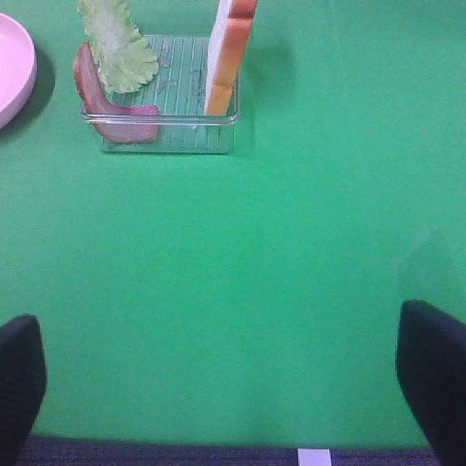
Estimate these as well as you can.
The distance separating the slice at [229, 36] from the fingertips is 29.1 cm.
